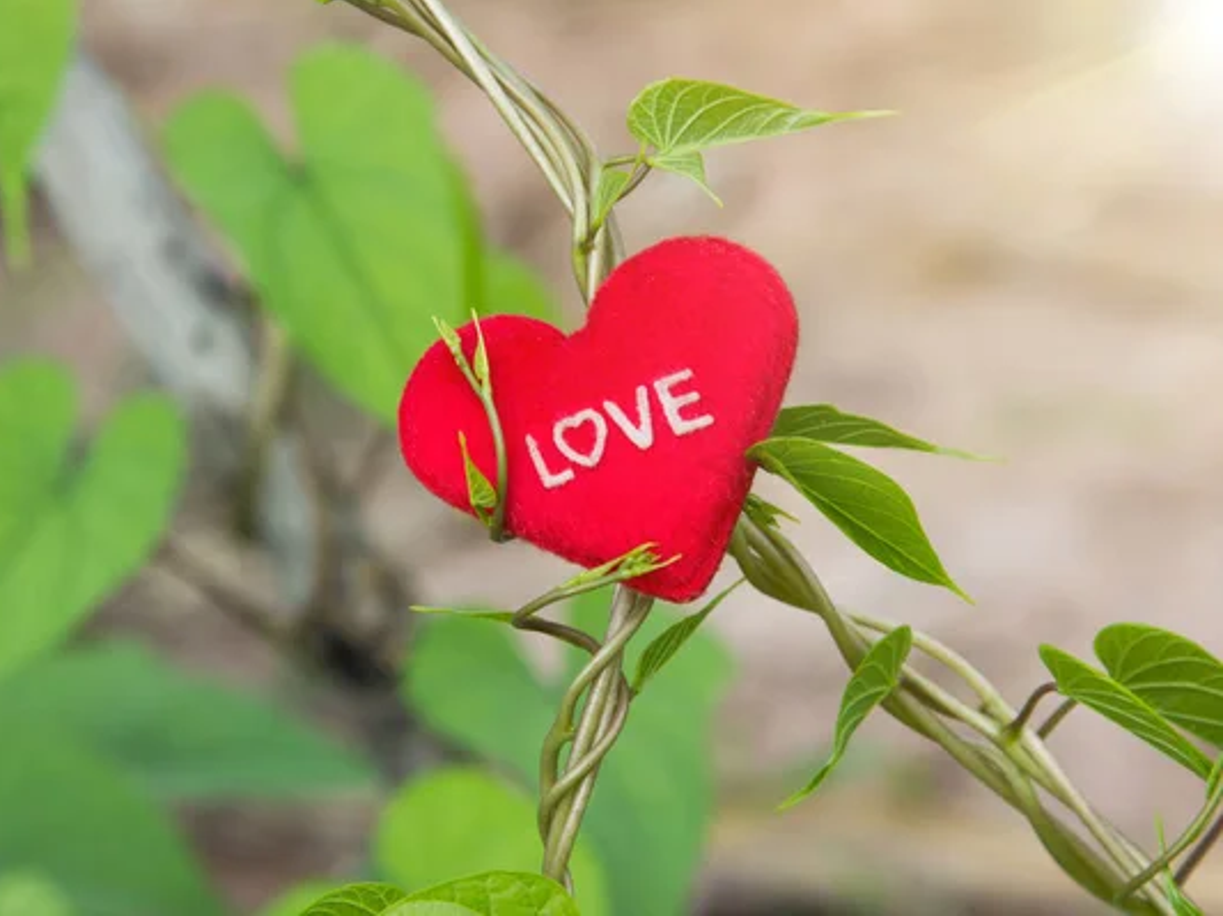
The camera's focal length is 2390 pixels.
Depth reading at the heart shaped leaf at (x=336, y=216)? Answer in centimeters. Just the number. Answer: 48.6
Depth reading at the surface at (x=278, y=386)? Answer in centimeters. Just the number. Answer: 55.5
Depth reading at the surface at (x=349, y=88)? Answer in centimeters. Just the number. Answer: 50.0
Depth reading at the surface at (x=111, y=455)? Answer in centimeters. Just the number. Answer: 52.6
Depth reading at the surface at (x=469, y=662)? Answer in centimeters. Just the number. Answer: 55.3
